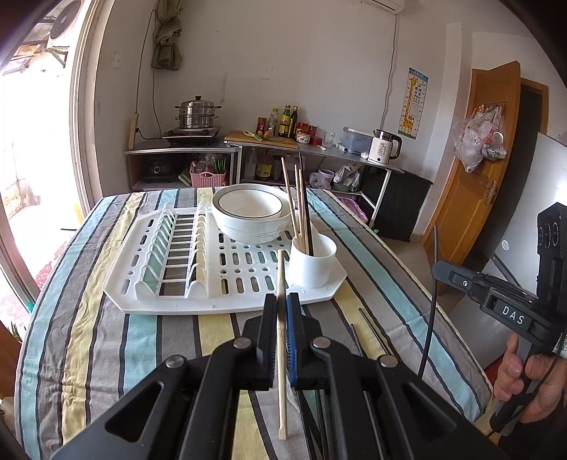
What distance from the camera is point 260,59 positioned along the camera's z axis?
3.783 ft

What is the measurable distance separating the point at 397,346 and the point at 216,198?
0.39m

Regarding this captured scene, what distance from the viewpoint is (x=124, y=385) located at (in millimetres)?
157

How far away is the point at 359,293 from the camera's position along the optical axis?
0.34m

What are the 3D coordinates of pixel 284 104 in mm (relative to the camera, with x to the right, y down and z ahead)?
(30, -1026, 1375)

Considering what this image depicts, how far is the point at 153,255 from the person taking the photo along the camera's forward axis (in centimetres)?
31.9

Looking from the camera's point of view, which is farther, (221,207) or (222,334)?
(221,207)

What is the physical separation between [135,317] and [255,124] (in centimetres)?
155.8

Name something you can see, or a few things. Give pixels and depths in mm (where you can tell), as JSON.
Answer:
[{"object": "dark stick", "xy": [430, 326]}, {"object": "white drying rack", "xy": [248, 269], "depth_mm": 348}, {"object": "wooden chopstick", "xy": [282, 350]}, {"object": "striped tabletop", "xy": [89, 336]}]

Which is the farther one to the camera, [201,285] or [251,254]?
[251,254]

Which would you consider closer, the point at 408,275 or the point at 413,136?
the point at 408,275

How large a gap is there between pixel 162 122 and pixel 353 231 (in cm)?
162.3

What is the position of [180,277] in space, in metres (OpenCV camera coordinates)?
(-0.152, 0.053, 0.306)

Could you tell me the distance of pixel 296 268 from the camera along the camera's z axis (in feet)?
1.04

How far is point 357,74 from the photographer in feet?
4.07

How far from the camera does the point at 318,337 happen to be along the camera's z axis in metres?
0.08

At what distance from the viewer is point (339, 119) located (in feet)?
4.80

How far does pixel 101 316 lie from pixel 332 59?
1.89 meters
